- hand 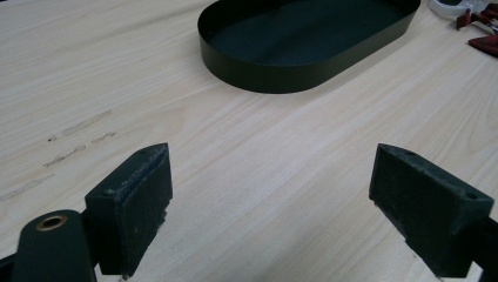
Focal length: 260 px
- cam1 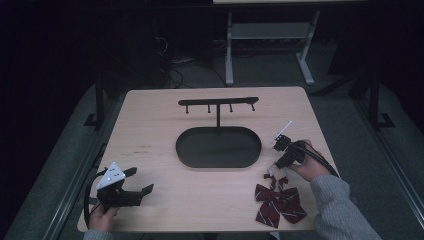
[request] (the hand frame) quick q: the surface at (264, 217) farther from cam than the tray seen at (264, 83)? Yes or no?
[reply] No.
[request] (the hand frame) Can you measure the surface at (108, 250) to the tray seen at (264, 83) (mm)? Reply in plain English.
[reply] About 190 mm apart.
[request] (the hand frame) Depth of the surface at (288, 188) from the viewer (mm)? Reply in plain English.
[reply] Approximately 176 mm.
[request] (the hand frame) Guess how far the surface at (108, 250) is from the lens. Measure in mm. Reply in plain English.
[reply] 65 mm, roughly.
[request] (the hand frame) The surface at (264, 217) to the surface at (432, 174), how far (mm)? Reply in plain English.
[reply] I'd say 108 mm.
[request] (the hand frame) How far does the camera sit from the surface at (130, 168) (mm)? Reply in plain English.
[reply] 76 mm.
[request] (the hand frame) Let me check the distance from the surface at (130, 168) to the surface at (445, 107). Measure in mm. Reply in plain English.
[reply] I'd say 266 mm.
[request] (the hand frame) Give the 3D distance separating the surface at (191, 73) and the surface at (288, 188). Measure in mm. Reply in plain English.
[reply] I get 154 mm.
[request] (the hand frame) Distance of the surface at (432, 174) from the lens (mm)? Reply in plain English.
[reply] It's about 70 mm away.
